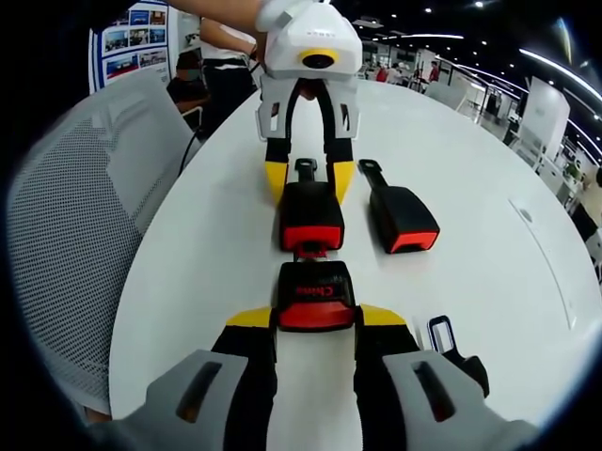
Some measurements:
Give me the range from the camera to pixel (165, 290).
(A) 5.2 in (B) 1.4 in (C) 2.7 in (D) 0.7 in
A
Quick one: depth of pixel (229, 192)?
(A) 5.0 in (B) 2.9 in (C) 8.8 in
C
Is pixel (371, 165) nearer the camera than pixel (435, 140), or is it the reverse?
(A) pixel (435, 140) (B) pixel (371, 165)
B
